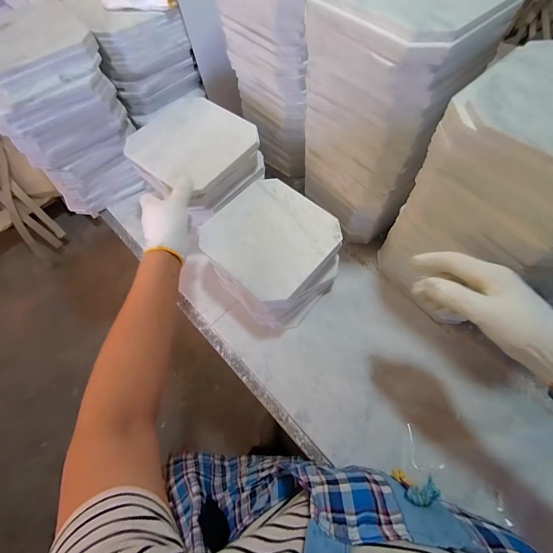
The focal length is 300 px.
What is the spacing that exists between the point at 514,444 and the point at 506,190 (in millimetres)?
427

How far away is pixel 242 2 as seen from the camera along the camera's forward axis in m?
0.447

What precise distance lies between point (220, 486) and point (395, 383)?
0.401 metres

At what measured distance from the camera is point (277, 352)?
565 millimetres

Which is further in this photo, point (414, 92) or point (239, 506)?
point (239, 506)

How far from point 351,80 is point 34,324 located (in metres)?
1.859

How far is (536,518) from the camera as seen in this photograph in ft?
1.551

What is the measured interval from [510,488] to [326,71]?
65.7 centimetres

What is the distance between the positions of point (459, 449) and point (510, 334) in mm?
319

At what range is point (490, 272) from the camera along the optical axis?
305mm

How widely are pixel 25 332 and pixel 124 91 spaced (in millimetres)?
1487

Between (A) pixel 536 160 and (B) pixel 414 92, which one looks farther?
(B) pixel 414 92

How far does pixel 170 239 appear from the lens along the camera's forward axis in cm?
38.3

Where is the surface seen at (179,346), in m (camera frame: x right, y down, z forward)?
(-0.423, 0.296, 1.328)

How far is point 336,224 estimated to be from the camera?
1.718 ft

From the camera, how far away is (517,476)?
0.496 meters

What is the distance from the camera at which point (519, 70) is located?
1.028 feet

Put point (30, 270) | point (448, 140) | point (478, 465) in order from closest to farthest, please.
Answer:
point (448, 140) → point (478, 465) → point (30, 270)

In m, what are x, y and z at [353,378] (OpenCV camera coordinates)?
(0.133, 0.175, 0.553)

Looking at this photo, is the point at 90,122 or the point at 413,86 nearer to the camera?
the point at 413,86

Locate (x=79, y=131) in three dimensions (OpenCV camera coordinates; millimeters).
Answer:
(-374, -276, 539)

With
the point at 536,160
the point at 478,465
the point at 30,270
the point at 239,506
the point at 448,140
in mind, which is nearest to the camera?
the point at 536,160

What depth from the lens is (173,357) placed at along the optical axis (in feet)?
4.347
